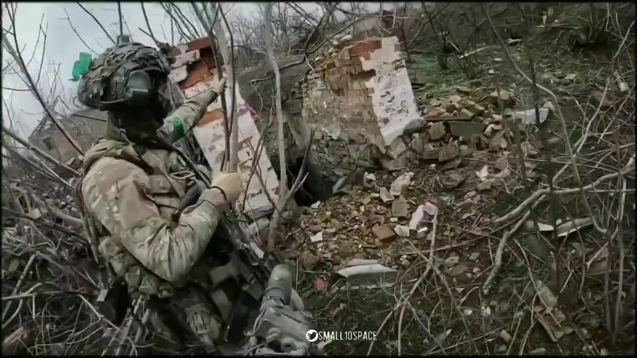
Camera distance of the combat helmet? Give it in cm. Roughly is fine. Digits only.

208

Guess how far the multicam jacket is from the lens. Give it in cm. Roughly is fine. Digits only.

202

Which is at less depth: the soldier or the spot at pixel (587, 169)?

soldier

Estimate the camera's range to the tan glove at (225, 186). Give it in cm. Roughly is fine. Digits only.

211

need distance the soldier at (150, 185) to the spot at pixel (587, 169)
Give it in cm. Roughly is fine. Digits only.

159

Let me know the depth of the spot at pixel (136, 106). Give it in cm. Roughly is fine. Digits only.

210

